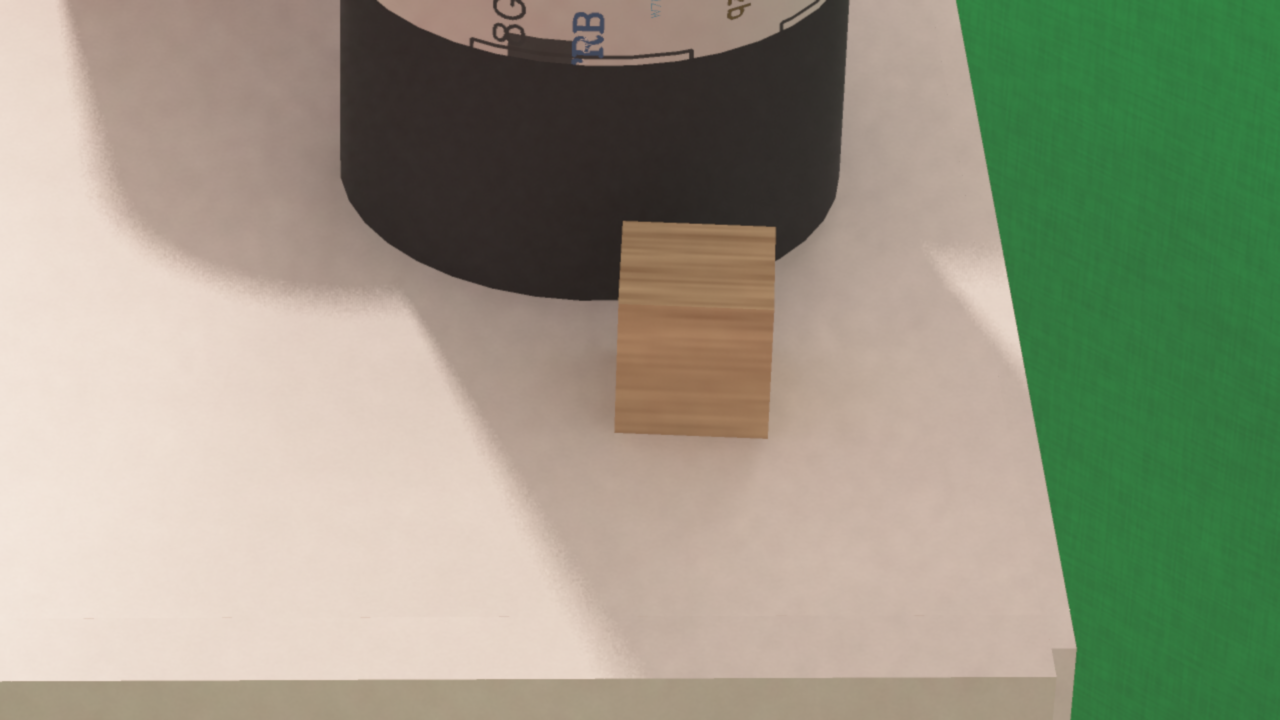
Q: Is the point at (68, 710) or the point at (1237, 643) the nearer one?
A: point at (68, 710)
Q: For this image, determine the depth of the cube at pixel (695, 330). (in cm)
A: 78.3
Q: Give the depth of the point at (114, 101) relative to the camera. (in cm)
A: 86.4
Q: What's the camera depth reading for the point at (645, 17) (cm)?
A: 79.5
Q: Give me the depth of the point at (166, 703). (in cm)
A: 74.2
Q: Guess how far the point at (446, 363) is from the lens. (in cm)
A: 80.6
